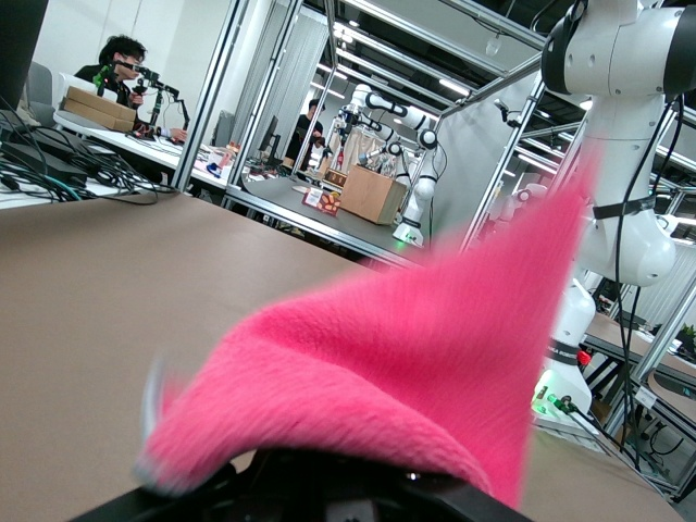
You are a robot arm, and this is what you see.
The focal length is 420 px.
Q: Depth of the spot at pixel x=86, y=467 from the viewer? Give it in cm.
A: 32.2
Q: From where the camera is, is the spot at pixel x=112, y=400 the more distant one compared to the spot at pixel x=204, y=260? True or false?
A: false
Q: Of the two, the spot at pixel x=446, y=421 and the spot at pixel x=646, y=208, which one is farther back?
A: spot at pixel x=646, y=208
